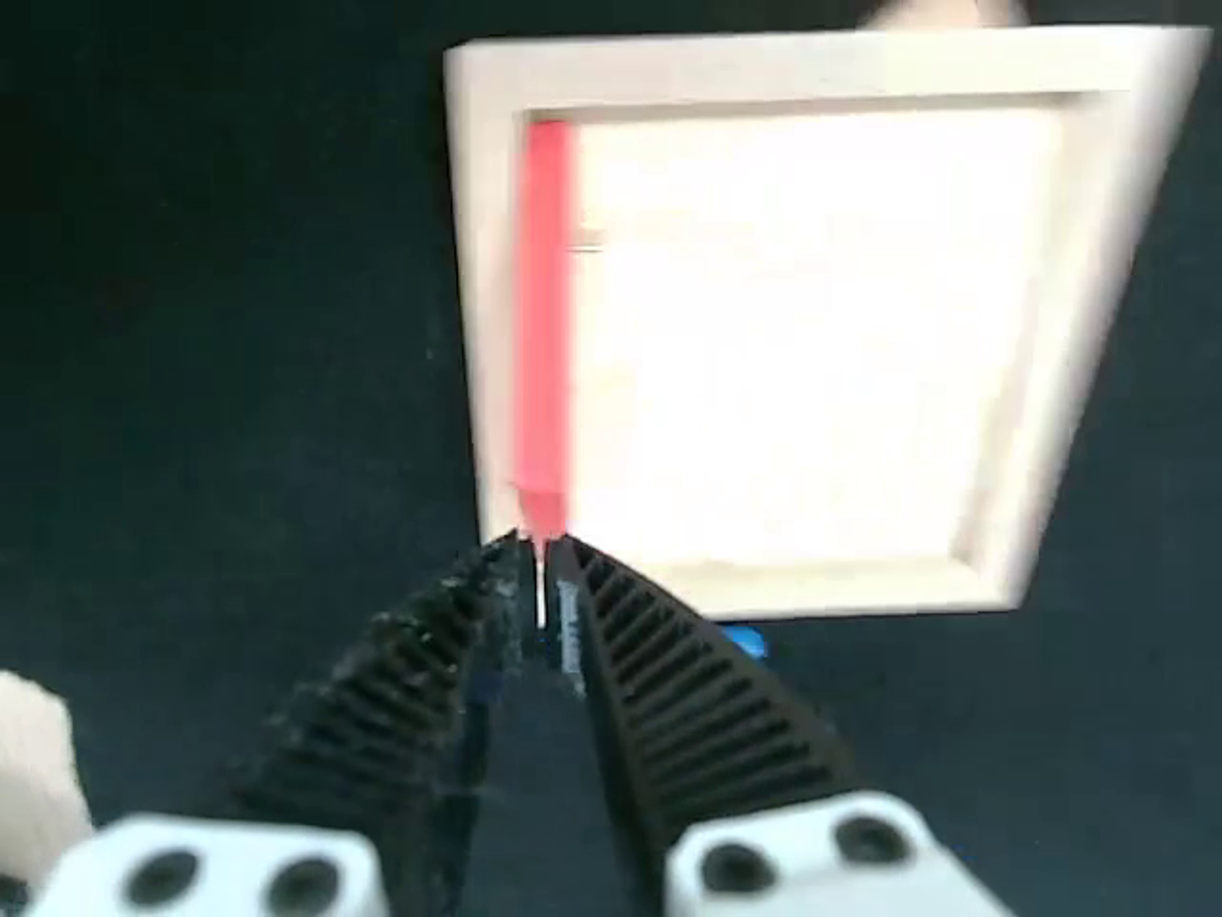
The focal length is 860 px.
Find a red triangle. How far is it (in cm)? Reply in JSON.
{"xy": [543, 325], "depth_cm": 17.0}
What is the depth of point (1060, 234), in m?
0.18
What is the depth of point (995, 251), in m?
0.18
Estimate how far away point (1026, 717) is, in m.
0.24
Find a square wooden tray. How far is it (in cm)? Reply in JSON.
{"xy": [766, 73], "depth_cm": 15.7}
